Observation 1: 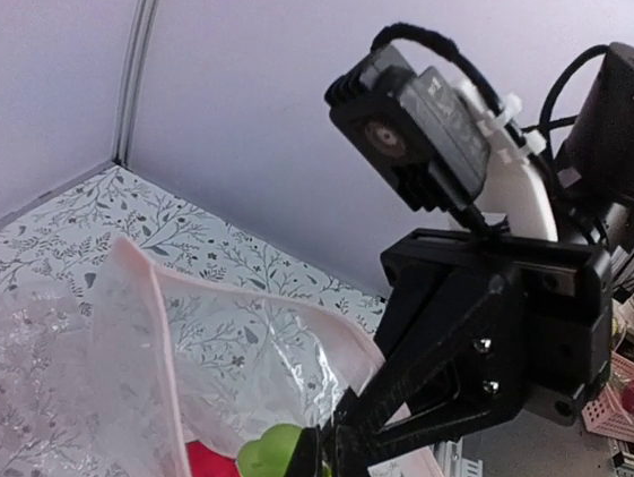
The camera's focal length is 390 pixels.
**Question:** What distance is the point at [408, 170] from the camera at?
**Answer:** 4.7 inches

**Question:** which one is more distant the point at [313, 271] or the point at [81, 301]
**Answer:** the point at [313, 271]

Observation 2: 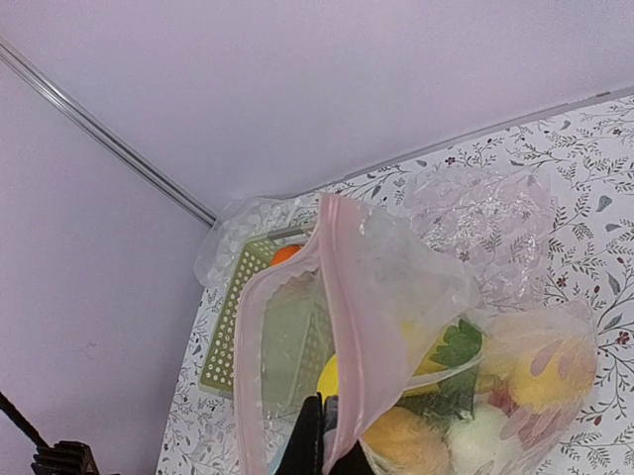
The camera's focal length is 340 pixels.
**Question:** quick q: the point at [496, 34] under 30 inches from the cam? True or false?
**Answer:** true

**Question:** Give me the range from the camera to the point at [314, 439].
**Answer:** 2.7 inches

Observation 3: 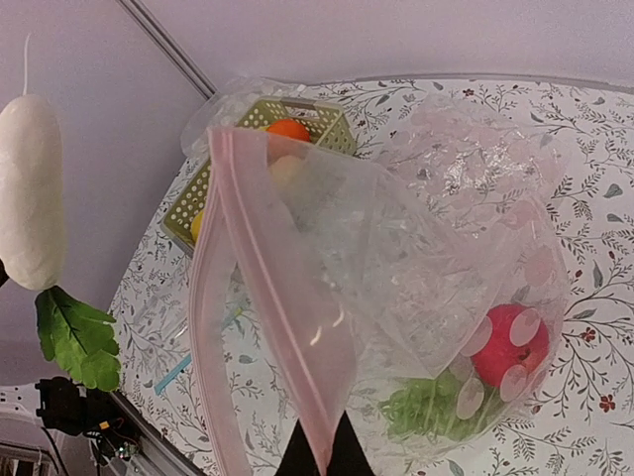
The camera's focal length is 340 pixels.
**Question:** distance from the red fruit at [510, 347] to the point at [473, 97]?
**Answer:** 15.3 inches

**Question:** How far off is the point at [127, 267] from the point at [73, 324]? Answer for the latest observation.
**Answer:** 23.0 inches

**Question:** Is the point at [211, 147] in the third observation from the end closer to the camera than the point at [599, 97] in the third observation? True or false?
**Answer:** false

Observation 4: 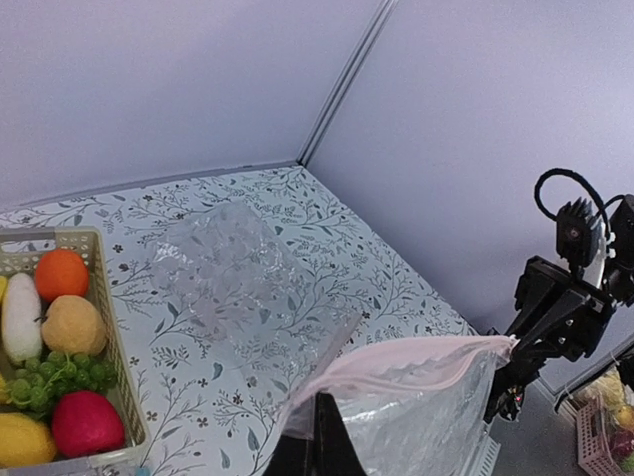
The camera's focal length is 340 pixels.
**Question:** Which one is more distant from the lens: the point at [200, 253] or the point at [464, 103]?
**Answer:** the point at [464, 103]

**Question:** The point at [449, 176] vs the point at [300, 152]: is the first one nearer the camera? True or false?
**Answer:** true

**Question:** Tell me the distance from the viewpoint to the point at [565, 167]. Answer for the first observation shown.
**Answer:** 6.3 inches

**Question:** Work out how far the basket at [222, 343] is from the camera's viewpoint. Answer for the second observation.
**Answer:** 21.8 inches

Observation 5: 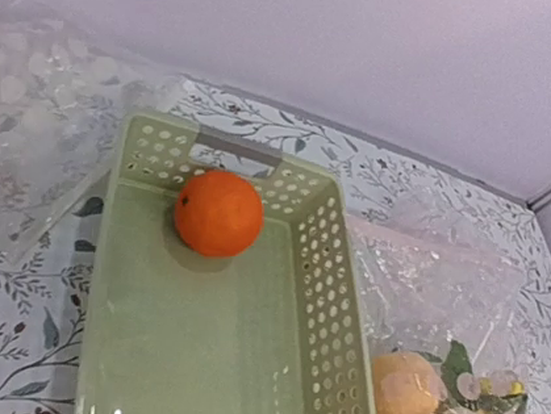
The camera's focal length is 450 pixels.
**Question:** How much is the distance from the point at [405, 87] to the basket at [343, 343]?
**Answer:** 16.1 inches

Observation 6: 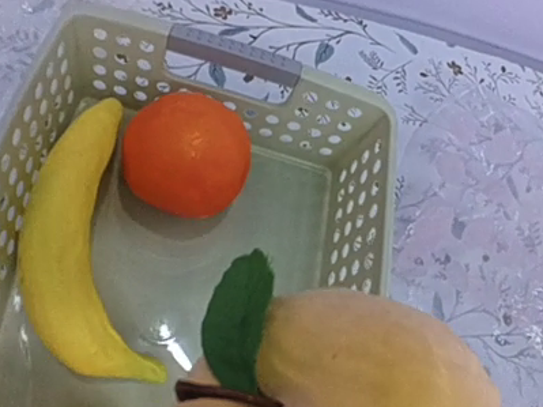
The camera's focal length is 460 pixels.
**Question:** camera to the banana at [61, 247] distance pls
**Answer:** 8.0 inches

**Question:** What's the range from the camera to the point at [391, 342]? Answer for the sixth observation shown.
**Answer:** 3.1 inches

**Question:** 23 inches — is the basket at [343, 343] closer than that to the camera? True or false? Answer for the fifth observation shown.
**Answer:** true

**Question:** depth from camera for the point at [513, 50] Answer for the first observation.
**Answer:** 19.5 inches

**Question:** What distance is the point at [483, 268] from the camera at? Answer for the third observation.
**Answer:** 13.3 inches

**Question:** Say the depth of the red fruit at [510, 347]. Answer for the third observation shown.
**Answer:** 9.8 inches

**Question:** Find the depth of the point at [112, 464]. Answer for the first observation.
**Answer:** 12.5 inches

